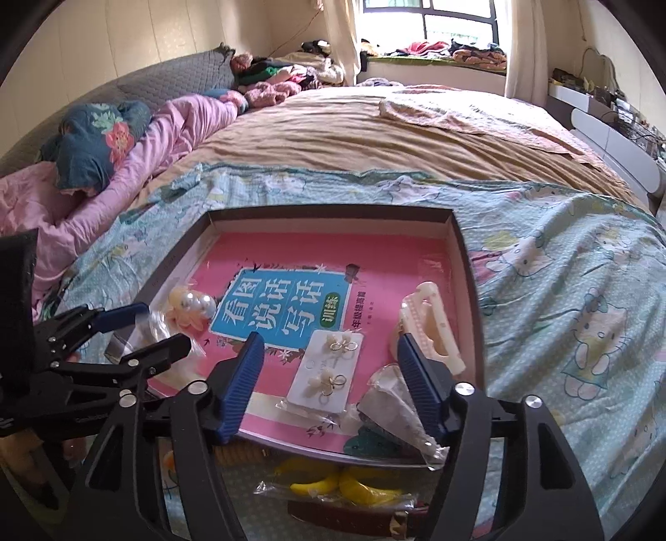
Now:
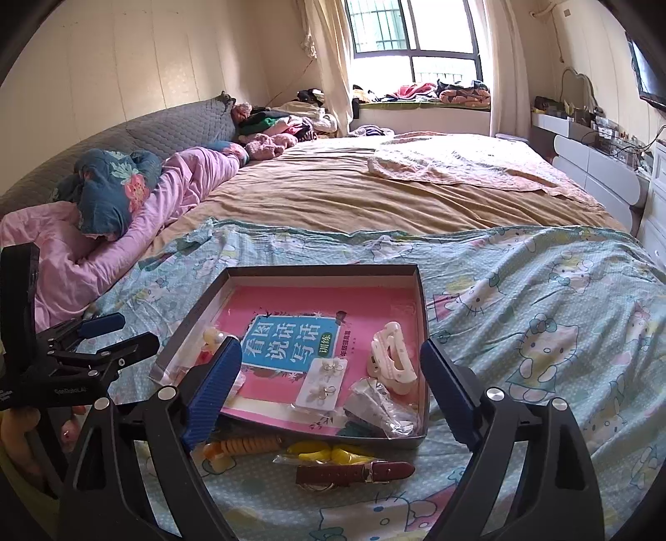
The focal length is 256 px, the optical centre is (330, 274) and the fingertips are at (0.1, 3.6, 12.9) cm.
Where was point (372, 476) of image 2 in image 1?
[406, 530]
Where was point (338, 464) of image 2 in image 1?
[351, 505]
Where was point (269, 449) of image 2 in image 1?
[250, 461]
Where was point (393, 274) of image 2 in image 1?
[419, 219]
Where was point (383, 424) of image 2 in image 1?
[421, 443]
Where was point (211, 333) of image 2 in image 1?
[177, 293]
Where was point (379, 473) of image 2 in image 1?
[415, 526]
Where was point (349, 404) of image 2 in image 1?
[366, 406]
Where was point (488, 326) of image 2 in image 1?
[541, 297]
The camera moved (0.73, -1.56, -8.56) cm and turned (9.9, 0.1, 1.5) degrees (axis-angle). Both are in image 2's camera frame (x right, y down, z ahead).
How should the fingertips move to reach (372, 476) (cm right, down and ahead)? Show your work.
Same point in image 1: (406, 530)
Lens distortion: too large to triangulate
Depth by eye ~ 12.9 cm
Right of the camera ~ 2.8 cm
Down from the camera ~ 13.5 cm
From the fingertips = (right, down, depth) - fingertips = (2.8, 13.5, 12.9) - (0.1, 3.6, 12.9) = (2.7, 9.9, 0.0) cm
Between the fingers? no
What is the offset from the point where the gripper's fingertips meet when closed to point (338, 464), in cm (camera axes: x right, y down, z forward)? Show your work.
Same point in image 1: (351, 505)
Lens distortion: too large to triangulate
Depth by eye ~ 15.2 cm
Right of the camera ~ 0.6 cm
Down from the camera ~ 14.2 cm
From the fingertips = (right, down, depth) - fingertips = (0.6, 14.2, 15.2) - (0.1, 3.6, 12.9) = (0.5, 10.6, 2.3) cm
Between the fingers? no
